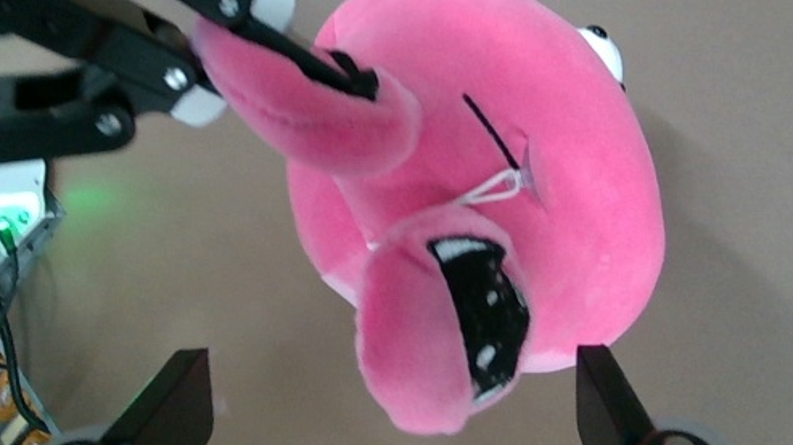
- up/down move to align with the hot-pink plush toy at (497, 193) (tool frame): up 3.7 centimeters
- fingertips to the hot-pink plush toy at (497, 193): 5.7 centimeters
